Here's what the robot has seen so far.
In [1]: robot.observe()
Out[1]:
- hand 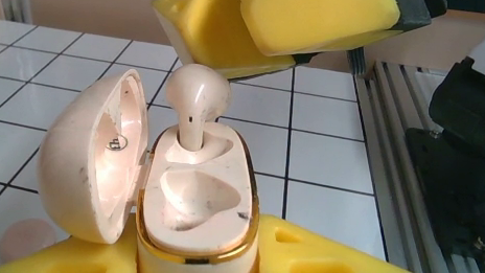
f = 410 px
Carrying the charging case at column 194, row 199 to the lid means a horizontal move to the left in the frame.
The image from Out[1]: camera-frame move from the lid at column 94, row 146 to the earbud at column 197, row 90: 0.7 inches right, 0.4 inches up and 0.6 inches forward
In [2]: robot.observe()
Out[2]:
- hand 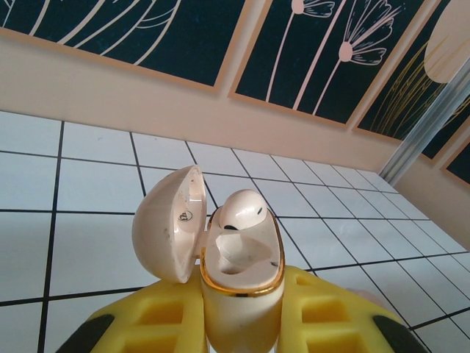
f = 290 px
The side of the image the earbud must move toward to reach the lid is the left.
